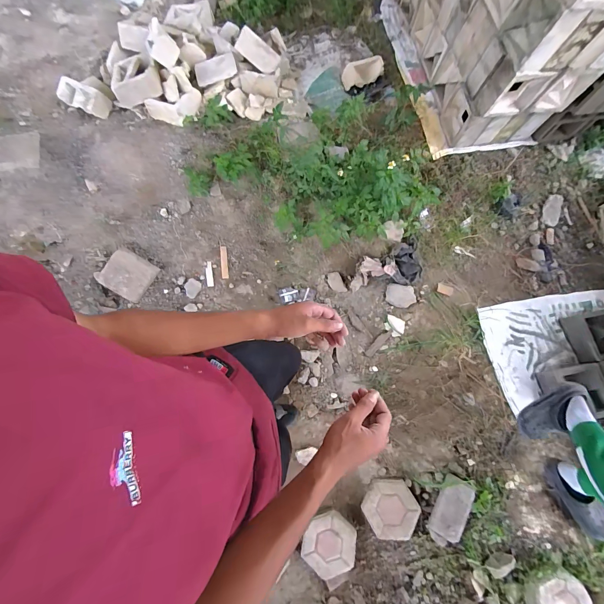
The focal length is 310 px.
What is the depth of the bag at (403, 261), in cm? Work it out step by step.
Endpoints: (410, 237), (410, 285)
Physical span ≈ 22.3 cm
Span in the image = 285 - 237 = 48 px
Distance = focal length · physical span / span in the image = 310 · 22.3 / 48 = 144.0 cm
